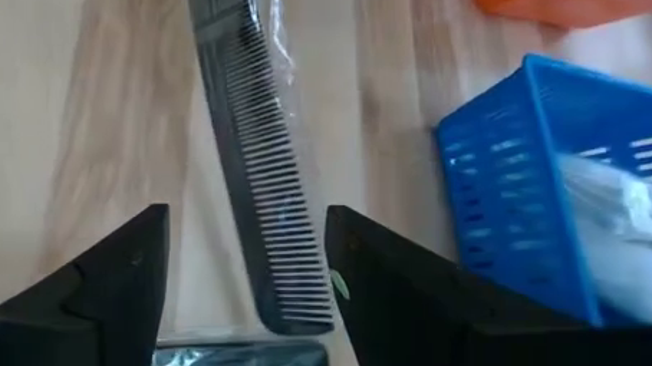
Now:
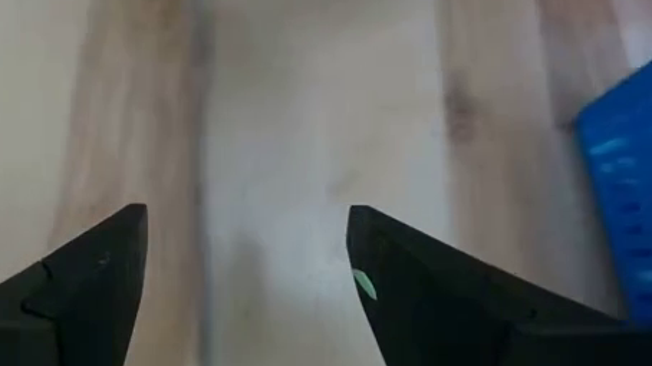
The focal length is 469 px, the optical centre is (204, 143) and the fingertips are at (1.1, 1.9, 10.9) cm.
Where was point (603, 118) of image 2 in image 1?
[456, 127]
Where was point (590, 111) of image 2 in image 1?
[446, 121]
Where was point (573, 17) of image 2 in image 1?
[432, 56]
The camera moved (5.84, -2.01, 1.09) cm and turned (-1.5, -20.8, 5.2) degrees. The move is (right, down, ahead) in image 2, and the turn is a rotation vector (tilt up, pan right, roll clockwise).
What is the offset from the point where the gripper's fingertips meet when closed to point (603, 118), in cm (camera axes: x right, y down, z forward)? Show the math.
Match in image 1: (456, 127)
Lens distortion: small
With the camera's turn undone = (456, 127) rotated by (1.5, 20.8, -5.2) degrees = (741, 67)
Shift in x = 741 - 603 = 138 px
Pixels from centre = 741 - 204 = 537 px
Depth = (focal length * move right - pixels from centre * move ahead) / shift = (469 * 5.84 - 537 * 1.09) / 138 = (2738.96 - 585.33) / 138 = 2153.63 / 138 = 15.6 cm
Right of the camera: about 13.4 cm
Down from the camera: about -0.9 cm
Offset = (right, down, depth) - fingertips = (13.4, -0.9, 15.6) - (1.1, 1.9, 10.9) = (12.3, -2.8, 4.7) cm
Between the fingers? no
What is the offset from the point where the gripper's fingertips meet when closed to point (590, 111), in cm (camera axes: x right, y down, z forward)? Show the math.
Match in image 1: (446, 121)
Lens distortion: small
With the camera's turn undone = (446, 121) rotated by (1.5, 20.8, -5.2) degrees = (722, 61)
Shift in x = 722 - 590 = 132 px
Pixels from centre = 722 - 204 = 518 px
Depth = (focal length * move right - pixels from centre * move ahead) / shift = (469 * 5.84 - 518 * 1.09) / 132 = (2738.96 - 564.62) / 132 = 2174.34 / 132 = 16.5 cm
Right of the camera: about 13.8 cm
Down from the camera: about -1.2 cm
Offset = (right, down, depth) - fingertips = (13.8, -1.2, 16.5) - (1.1, 1.9, 10.9) = (12.7, -3.1, 5.6) cm
Between the fingers? no
